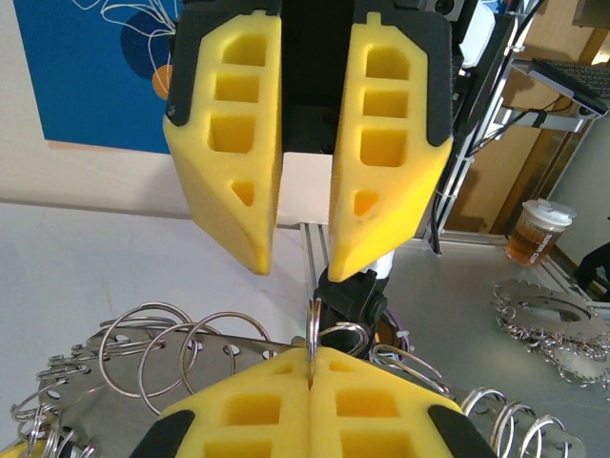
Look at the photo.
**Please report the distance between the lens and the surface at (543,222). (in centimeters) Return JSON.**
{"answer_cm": 75.4}

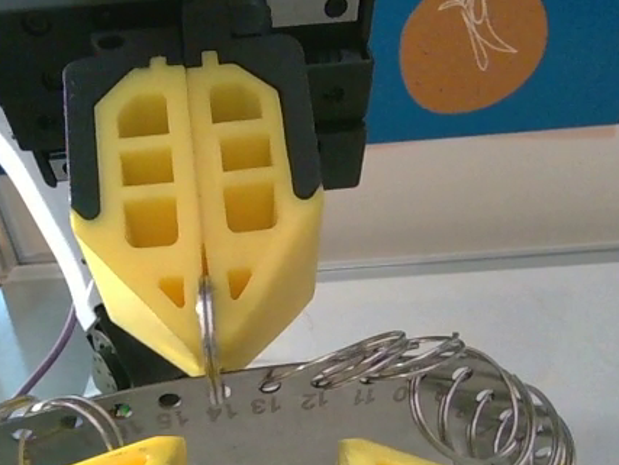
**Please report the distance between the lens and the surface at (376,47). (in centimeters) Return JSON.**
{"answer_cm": 65.2}

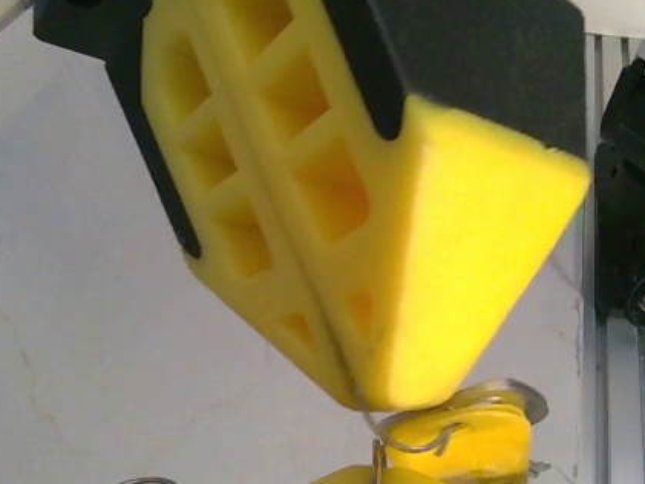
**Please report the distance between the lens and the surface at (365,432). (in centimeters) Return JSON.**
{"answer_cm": 38.9}

